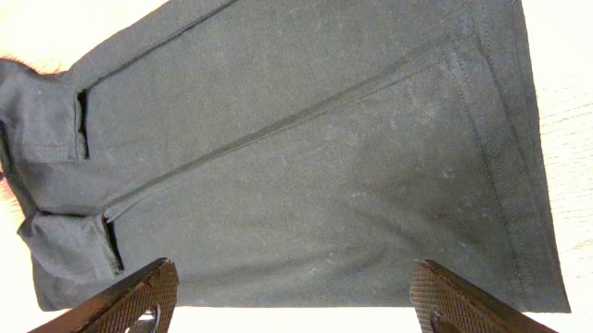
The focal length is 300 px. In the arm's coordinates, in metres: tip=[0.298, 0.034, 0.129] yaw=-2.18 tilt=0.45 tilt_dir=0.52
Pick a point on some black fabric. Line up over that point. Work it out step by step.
Black fabric: at (306, 153)
Going straight down, the gripper lands at: (371, 171)
Error right in the picture ≈ -0.051 m
Error up in the picture ≈ 0.008 m
Picture right, in the arm's axes = (cos(yaw), sin(yaw)) = (cos(-2.18), sin(-2.18)) = (-0.572, -0.820)
Picture up, in the arm's axes = (-sin(yaw), cos(yaw)) = (0.820, -0.572)
Move = error right × picture right + error up × picture up = -0.051 × (-0.572, -0.820) + 0.008 × (0.820, -0.572) = (0.036, 0.037) m
Target = tip + move = (0.298, 0.034) + (0.036, 0.037) = (0.334, 0.071) m
Length of the move = √(0.036² + 0.037²) = 0.052 m
Lined up before the move (within 0.02 m)? 0.052 ≥ 0.02, so no
